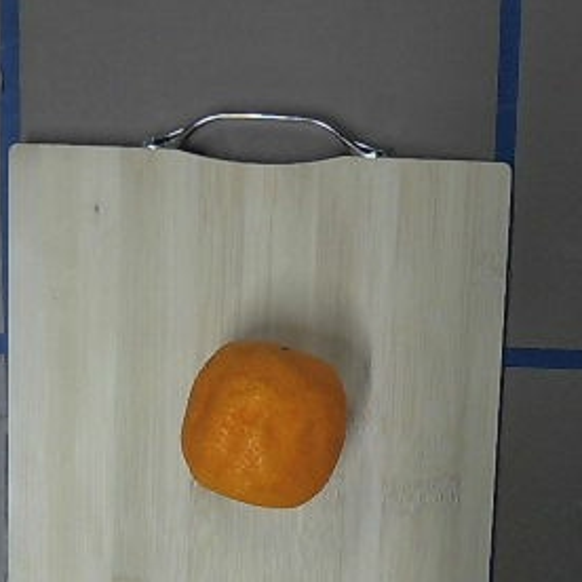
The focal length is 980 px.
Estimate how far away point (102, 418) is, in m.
0.484
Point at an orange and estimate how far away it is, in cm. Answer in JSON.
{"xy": [264, 424], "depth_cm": 41.2}
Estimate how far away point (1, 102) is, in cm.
47.7
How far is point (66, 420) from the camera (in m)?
0.485
